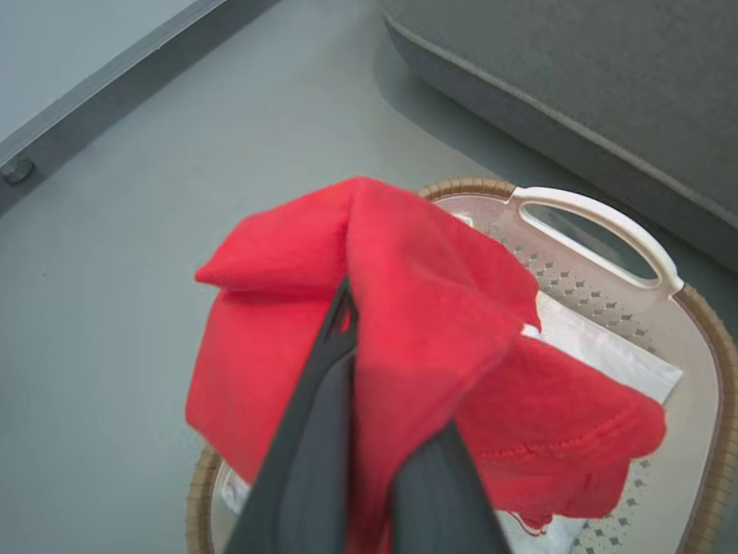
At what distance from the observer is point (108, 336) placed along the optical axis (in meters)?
0.37

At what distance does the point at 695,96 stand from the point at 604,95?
2.23 inches

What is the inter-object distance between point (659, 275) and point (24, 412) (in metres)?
0.55

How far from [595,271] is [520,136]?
0.593 feet

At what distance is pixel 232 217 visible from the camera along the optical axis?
1.361ft

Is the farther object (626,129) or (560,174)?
(560,174)

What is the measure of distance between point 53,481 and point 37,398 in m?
0.08

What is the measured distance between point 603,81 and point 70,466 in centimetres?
55.5

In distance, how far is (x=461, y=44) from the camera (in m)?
0.32

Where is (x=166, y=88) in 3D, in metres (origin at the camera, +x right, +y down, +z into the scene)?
(-0.276, -0.258, 0.486)

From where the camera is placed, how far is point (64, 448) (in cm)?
33.6

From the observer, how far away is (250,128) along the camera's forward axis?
1.500 ft

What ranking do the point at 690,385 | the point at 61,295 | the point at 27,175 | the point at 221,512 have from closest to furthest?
the point at 221,512 < the point at 690,385 < the point at 61,295 < the point at 27,175

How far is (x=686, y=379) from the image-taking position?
0.24m

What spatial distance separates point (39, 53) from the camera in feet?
1.10

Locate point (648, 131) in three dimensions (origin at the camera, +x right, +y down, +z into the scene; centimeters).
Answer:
(21.0, -10.9, 27.6)

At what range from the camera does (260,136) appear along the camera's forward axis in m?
0.45

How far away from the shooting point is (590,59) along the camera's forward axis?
0.26m

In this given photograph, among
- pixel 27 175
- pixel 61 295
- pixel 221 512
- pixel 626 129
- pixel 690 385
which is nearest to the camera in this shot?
pixel 221 512

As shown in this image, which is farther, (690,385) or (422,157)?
(422,157)

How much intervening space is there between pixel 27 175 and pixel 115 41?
0.679 ft

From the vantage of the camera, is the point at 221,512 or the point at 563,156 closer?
the point at 221,512

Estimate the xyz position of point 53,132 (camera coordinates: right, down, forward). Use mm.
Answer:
(-416, -190, 459)
